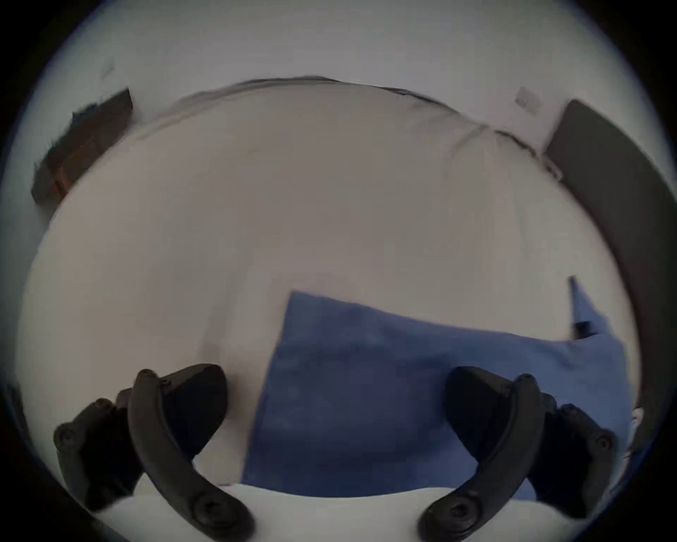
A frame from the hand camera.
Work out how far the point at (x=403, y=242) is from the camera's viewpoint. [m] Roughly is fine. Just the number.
0.12
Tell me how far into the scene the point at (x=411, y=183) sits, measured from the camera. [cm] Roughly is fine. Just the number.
15
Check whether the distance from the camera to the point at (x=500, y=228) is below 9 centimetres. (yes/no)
No
